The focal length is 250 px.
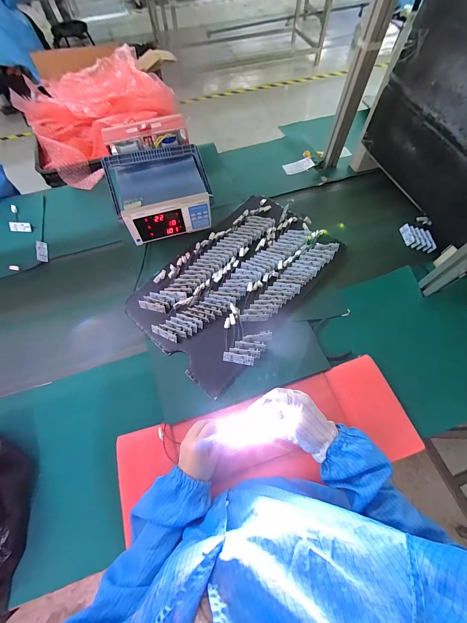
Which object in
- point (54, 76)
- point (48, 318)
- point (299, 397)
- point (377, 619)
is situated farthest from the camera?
point (54, 76)

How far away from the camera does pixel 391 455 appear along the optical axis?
1.569 ft

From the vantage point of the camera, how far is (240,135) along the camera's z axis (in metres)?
2.14

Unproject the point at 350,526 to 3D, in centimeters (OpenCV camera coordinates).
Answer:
(11.9, 21.8, 25.6)

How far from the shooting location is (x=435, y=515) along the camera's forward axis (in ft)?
3.35

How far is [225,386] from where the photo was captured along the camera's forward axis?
1.693 feet

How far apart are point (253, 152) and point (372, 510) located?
1017 millimetres

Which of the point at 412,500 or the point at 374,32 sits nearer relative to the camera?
the point at 374,32

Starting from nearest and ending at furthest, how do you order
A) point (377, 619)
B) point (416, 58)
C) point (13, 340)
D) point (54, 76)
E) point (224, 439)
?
1. point (377, 619)
2. point (224, 439)
3. point (416, 58)
4. point (13, 340)
5. point (54, 76)

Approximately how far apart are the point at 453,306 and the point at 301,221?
1.442 ft

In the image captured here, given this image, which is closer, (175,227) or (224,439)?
(224,439)

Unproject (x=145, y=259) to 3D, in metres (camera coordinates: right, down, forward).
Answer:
(-0.241, -0.142, 0.693)

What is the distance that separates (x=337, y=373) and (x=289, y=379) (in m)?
0.11

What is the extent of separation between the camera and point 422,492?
105.9cm

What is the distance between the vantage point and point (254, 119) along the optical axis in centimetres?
227.2

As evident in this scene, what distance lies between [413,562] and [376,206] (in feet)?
2.73

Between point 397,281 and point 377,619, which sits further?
point 397,281

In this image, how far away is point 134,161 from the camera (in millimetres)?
665

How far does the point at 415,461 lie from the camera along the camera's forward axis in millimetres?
1089

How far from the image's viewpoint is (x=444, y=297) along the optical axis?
0.63 meters

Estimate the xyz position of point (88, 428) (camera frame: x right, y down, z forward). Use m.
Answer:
(-0.328, 0.265, 0.569)

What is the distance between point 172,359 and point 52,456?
12.14 inches

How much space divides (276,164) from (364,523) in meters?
0.95
